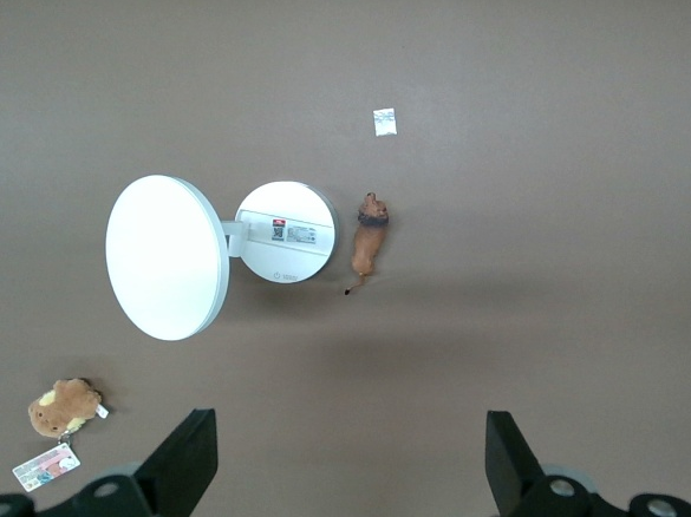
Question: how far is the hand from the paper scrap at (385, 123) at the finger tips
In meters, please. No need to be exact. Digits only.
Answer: 0.43

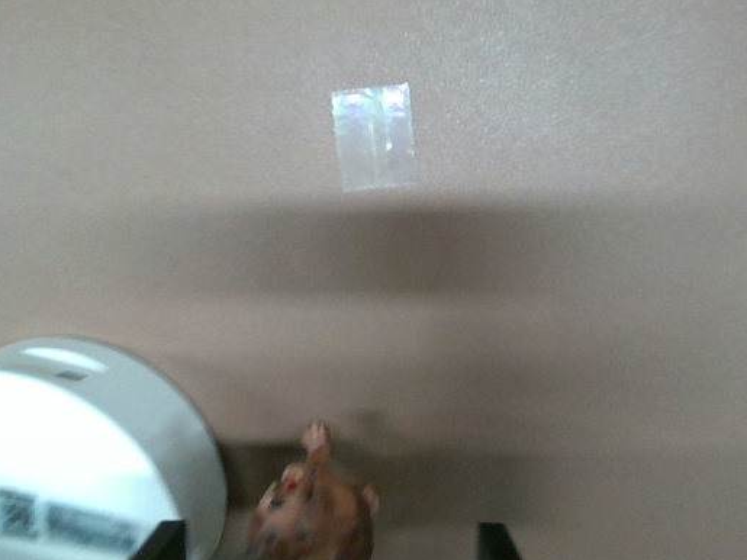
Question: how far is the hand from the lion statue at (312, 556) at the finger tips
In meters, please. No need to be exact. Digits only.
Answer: 0.02

